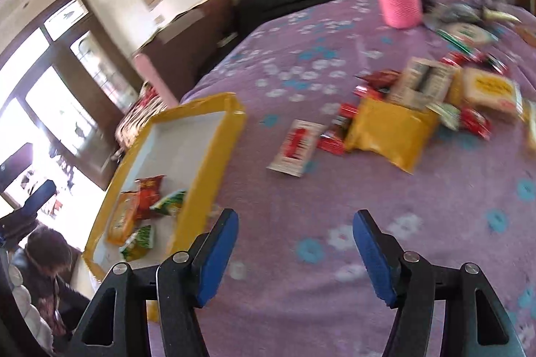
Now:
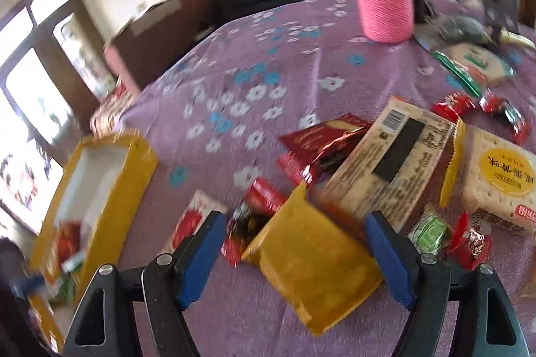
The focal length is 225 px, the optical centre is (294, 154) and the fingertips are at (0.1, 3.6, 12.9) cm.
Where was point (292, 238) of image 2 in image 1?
[381, 115]
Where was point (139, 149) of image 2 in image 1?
[234, 103]
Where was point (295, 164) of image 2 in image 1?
[366, 91]
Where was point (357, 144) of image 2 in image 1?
[399, 80]
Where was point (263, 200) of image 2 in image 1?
[351, 113]
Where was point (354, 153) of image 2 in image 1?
[400, 83]
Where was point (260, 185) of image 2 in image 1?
[346, 105]
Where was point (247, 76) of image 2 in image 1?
[310, 55]
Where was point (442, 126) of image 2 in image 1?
[448, 68]
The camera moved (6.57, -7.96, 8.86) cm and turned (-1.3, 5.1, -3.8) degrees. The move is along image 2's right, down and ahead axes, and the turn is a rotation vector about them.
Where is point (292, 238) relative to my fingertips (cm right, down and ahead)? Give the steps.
Same point in image 1: (381, 115)
Lens distortion: small
Without the rotation = (381, 115) rotated by (1.3, -5.1, 3.8) degrees = (361, 116)
Shift in y = 116 - 238 = -122 px
Pixels from centre = 116 - 154 = -38 px
Depth = (focal length * move down - pixels from centre * move ahead) / shift = (225 * (-7.96) - (-38) * 8.86) / (-122) = (-1791 - (-336.68)) / (-122) = -1454.32 / (-122) = 11.9 cm
Right of the camera ~ -0.1 cm
Down from the camera ~ 4.7 cm
From the fingertips = (right, down, depth) - fingertips = (-0.1, 4.7, 11.9) - (0.1, 3.6, 12.9) = (-0.2, 1.1, -1.0) cm
Would closing now pinch that exact spot? yes
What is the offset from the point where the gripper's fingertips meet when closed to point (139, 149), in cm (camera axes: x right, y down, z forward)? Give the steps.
Same point in image 1: (234, 103)
Lens distortion: too large to triangulate
Depth by eye ~ 20.4 cm
Right of the camera ~ -17.1 cm
Down from the camera ~ -0.6 cm
From the fingertips = (right, down, depth) - fingertips = (-17.1, -0.6, 20.4) - (0.1, 3.6, 12.9) = (-17.2, -4.2, 7.5) cm
Would closing now pinch that exact spot? no
